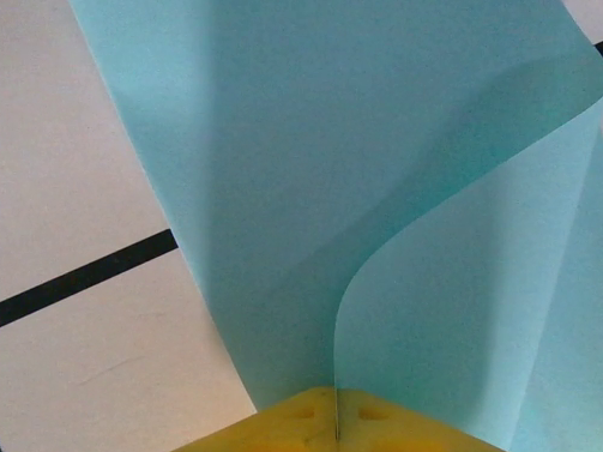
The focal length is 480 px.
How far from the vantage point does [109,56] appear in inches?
3.44

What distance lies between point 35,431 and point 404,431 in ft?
0.209

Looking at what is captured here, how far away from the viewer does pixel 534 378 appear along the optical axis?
10.3 cm

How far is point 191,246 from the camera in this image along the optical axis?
0.294 feet

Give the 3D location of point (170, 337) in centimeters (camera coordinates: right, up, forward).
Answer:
(-2.4, -2.1, 8.8)

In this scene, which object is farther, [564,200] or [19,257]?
[564,200]

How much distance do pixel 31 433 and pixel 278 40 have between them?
0.085 meters

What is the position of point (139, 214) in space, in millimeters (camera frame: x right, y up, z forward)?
(-29, 2, 88)

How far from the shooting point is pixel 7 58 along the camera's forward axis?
0.084m

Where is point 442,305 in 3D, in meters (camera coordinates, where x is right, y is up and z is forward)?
(0.030, -0.017, 0.098)

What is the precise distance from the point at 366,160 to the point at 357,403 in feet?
0.155

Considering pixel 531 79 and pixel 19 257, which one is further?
pixel 531 79

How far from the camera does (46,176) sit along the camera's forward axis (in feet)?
0.278

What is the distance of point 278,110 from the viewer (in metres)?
0.093

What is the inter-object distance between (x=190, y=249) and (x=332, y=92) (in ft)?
0.137

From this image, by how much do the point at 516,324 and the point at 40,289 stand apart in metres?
0.095

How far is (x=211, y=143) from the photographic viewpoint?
9.1 centimetres

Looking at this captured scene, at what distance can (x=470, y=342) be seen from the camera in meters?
0.099

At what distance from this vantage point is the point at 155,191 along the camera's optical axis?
88 millimetres

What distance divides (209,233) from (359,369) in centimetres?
4.0
